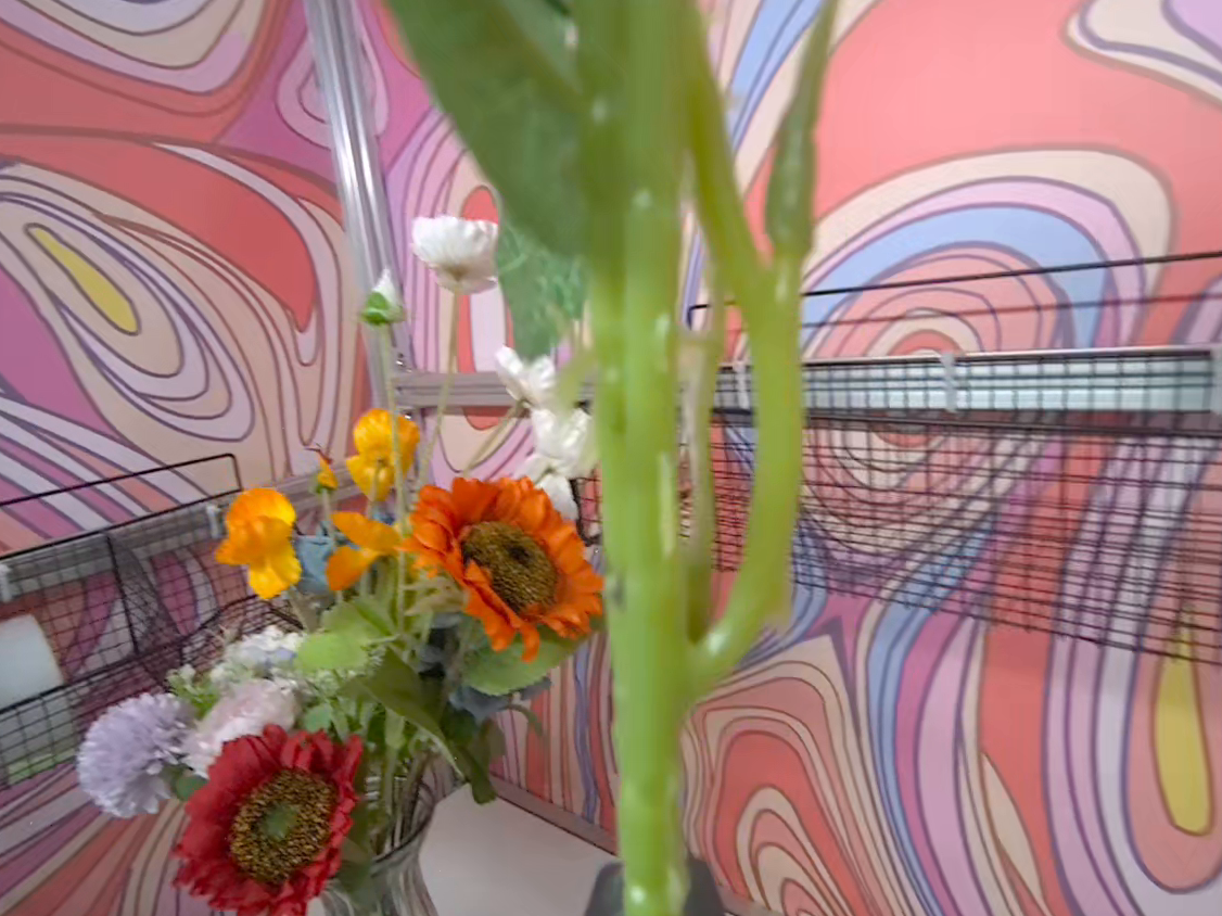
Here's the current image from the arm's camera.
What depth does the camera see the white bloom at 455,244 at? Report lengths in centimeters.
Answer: About 41.5 cm.
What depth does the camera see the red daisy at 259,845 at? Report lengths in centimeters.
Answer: About 38.6 cm.
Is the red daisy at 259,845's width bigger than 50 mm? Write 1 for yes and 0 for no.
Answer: 1
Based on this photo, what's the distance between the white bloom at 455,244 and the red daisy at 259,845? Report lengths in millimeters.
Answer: That's roughly 323 mm.
